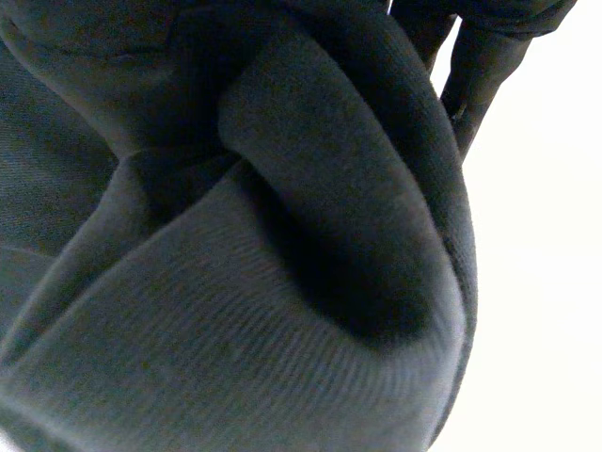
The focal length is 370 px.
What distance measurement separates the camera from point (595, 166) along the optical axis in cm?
52.3

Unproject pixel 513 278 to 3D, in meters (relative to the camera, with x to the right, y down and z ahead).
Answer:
(0.291, 0.075, 0.497)

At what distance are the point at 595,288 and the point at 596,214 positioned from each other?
0.342ft

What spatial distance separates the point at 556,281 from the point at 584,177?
160mm

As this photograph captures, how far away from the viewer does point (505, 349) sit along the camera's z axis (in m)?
0.469

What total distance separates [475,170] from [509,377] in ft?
0.949

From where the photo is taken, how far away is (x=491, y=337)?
47.8 cm

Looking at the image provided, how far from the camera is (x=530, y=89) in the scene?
58.0 centimetres

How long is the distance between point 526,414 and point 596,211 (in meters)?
0.287

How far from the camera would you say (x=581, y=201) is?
0.511 m

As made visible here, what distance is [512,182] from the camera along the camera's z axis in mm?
541

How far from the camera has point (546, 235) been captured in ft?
1.659

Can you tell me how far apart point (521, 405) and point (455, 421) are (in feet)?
0.264

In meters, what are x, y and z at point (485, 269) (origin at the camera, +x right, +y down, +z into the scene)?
(0.259, 0.064, 0.508)

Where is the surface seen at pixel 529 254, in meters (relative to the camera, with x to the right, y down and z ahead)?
(0.316, 0.043, 0.502)

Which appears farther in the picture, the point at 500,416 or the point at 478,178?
the point at 478,178

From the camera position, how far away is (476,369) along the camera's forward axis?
0.469 m

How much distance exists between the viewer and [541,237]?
50.6 cm

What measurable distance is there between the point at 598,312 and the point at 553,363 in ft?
0.286
